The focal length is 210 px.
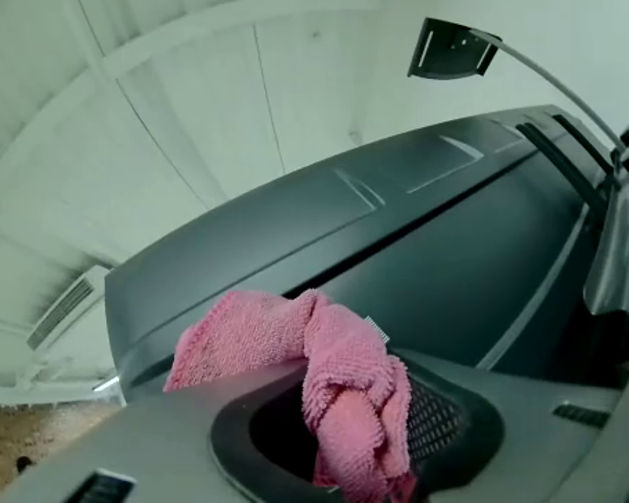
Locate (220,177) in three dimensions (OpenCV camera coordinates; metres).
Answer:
(-0.710, -0.546, 1.486)

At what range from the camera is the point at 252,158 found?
4.914 feet

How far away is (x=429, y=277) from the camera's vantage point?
0.420 ft

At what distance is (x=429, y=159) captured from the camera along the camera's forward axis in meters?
0.189

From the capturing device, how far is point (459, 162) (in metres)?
0.180

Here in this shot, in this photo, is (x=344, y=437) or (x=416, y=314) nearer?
(x=344, y=437)

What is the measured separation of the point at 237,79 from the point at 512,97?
1370 millimetres

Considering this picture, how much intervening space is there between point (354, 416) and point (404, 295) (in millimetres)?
79

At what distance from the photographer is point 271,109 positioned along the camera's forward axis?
4.085 ft

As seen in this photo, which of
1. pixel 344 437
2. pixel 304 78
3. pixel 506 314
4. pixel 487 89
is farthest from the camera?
pixel 304 78

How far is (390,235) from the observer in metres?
0.145

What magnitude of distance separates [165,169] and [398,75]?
1.556 metres

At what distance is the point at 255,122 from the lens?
1268 mm

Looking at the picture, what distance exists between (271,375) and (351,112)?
1.925 metres

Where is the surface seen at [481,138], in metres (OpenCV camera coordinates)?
(0.217, -0.155, 0.203)

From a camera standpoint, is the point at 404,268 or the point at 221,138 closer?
the point at 404,268

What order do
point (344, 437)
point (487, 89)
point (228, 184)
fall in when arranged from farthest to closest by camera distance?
point (228, 184) → point (487, 89) → point (344, 437)

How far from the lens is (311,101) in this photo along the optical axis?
1.318 m

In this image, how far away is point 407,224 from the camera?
14.8cm

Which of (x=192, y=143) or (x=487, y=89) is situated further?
(x=192, y=143)

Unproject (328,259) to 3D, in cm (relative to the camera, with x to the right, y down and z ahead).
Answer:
(0.9, 0.5, 14.2)

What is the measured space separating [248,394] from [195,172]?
5.276ft

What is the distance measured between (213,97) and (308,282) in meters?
1.374
